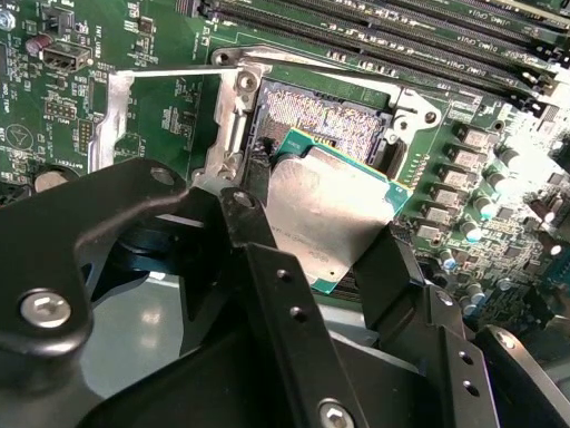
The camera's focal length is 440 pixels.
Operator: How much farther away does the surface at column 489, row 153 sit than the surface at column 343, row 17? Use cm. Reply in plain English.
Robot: 3.2 centimetres behind.
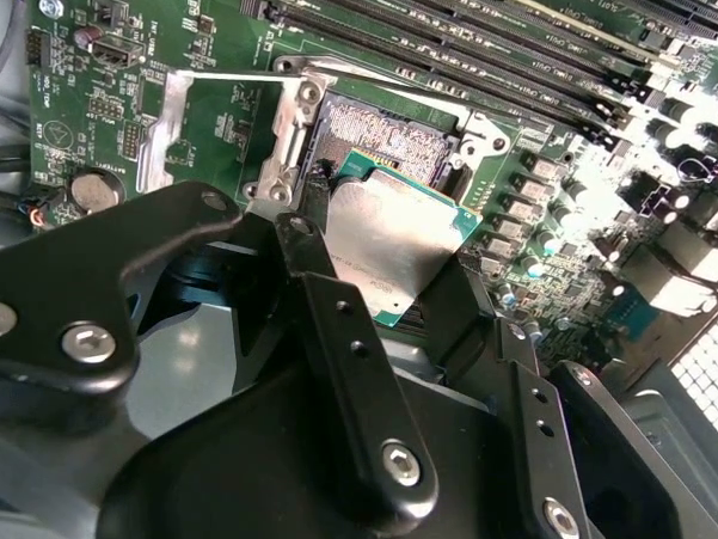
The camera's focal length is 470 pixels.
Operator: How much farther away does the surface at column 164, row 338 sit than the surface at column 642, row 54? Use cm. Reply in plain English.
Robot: 5.7 centimetres behind.
